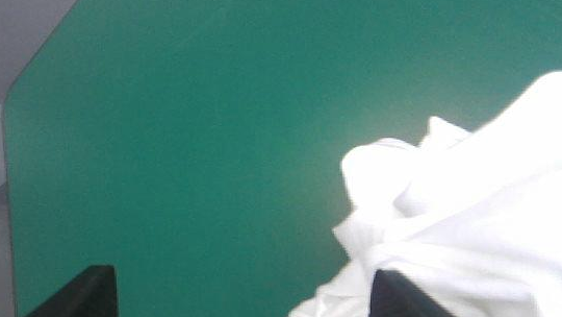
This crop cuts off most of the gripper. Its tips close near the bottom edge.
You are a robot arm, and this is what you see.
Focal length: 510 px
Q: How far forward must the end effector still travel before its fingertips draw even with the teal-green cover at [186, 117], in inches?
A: 10.3 in
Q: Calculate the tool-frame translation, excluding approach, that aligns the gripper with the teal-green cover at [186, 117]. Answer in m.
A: left: 0.039 m, then down: 0.024 m
